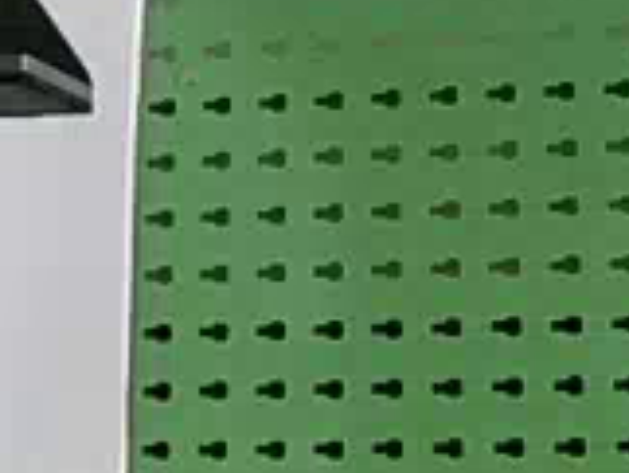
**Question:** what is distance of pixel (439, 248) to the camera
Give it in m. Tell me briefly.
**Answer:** Pixel (439, 248) lies at roughly 0.707m from the camera.

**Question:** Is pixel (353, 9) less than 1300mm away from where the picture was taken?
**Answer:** yep

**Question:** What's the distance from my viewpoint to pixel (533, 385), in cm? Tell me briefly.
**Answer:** In this image, the depth of pixel (533, 385) is roughly 66.9cm.

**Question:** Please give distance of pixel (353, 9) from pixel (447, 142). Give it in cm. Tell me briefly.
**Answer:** A straight line from pixel (353, 9) to pixel (447, 142) would be 14.8cm long.

